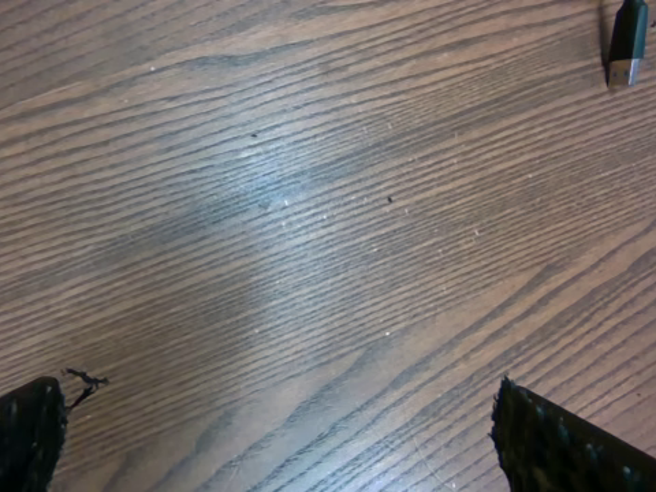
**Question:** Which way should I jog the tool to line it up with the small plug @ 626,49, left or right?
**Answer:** Right

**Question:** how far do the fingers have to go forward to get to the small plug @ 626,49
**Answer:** ~17.8 cm

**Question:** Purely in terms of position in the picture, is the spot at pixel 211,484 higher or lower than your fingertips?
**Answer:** Lower

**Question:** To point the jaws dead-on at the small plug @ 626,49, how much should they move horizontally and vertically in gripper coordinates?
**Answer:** Right: 17.6 cm; up: 6.4 cm

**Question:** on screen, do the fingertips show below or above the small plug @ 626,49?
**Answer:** Below

